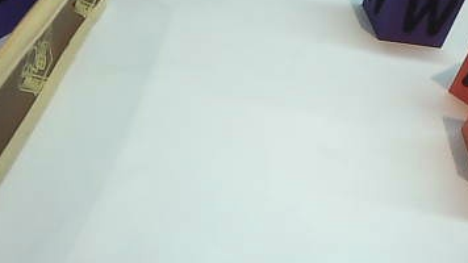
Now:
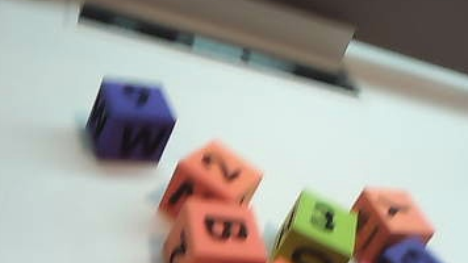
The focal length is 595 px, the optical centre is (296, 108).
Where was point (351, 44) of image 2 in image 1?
out of view
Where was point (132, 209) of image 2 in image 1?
[420, 88]
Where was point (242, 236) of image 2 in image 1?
out of view
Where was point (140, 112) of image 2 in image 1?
out of view
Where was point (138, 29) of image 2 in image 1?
out of view
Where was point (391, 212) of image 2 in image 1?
out of view
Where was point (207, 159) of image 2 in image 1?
out of view
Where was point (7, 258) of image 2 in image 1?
[298, 118]
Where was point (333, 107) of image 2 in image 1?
out of view
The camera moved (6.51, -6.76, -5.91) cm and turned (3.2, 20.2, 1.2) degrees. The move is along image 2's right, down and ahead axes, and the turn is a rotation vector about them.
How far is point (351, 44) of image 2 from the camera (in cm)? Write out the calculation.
Same point in image 1: out of view, so can't triangulate
Estimated depth ≈ 94.1 cm
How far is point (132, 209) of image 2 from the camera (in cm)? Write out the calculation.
Same point in image 1: (420, 88)
Lens distortion: small
Without the rotation = (420, 88) rotated by (-3.2, -20.2, -1.2) degrees = (208, 121)
Disparity in y = 121 - 209 = -88 px
Pixels from centre = 121 - 108 = 13 px
Depth = (focal length × move down - pixels from centre × move ahead) / disparity = (595 × (-6.76) - 13 × (-5.91)) / (-88) = (-4022.2 - (-76.83)) / (-88) = -3945.37 / (-88) = 44.8 cm
